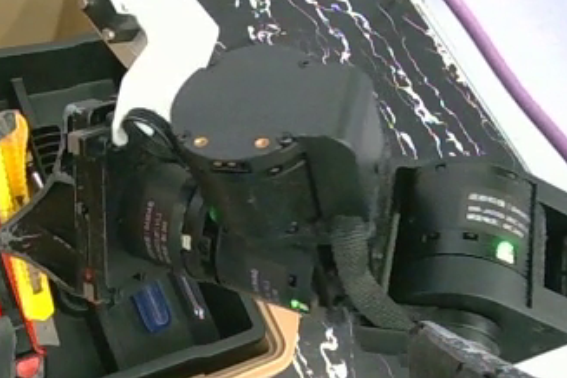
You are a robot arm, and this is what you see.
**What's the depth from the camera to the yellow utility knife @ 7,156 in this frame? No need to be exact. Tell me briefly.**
Maybe 39 centimeters.

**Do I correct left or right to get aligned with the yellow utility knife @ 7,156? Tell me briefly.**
Easy: left.

